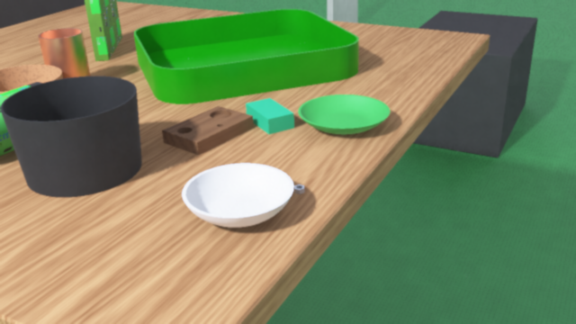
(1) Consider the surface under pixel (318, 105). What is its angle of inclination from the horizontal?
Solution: Roughly 43°.
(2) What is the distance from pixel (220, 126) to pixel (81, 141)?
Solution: Roughly 183 millimeters.
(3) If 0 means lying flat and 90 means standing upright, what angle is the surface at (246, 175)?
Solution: Roughly 53°.
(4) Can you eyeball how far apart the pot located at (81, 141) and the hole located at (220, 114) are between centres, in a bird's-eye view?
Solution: Roughly 173 millimeters.
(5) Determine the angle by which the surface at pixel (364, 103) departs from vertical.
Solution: Roughly 47°.
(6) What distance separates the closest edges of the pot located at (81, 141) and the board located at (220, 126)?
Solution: Roughly 36 millimeters.
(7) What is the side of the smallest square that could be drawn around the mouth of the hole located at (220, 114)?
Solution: Roughly 27 millimeters.
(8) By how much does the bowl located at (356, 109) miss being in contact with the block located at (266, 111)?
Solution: Roughly 5 millimeters.
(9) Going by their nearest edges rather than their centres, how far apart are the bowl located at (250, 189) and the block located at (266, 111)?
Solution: Roughly 126 millimeters.
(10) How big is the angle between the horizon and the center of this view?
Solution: Roughly 27°.
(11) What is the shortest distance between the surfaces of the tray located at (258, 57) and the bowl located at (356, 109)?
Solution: Roughly 96 millimeters.
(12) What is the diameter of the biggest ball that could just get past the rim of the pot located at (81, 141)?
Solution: Roughly 128 millimeters.
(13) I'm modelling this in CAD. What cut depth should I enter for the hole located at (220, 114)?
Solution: Roughly 5 millimeters.
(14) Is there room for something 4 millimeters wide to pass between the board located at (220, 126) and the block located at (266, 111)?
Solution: Yep.
